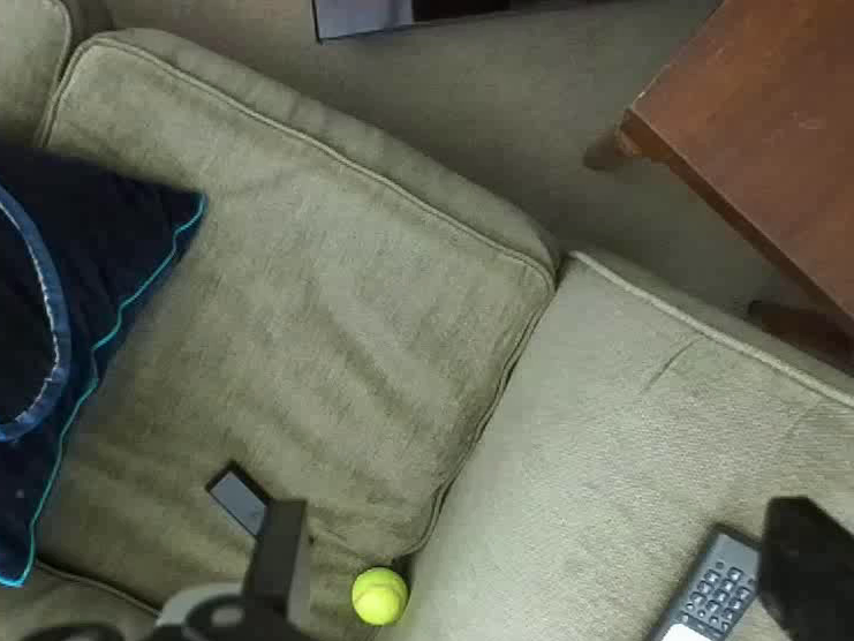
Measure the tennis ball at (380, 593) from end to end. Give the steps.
Physical span ≈ 4.3 cm
Endpoints: (380, 567), (380, 626)
Span in the image = 626 - 567 = 59 px
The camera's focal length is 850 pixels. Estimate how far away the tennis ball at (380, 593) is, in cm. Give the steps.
Distance = focal length · physical span / span in the image = 850 · 4.3 / 59 = 61.9 cm
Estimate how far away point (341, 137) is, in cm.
58.5
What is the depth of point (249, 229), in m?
0.579
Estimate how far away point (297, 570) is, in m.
0.133
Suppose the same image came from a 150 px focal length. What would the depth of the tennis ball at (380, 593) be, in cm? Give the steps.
Distance = focal length · physical span / span in the image = 150 · 4.3 / 59 = 10.9 cm
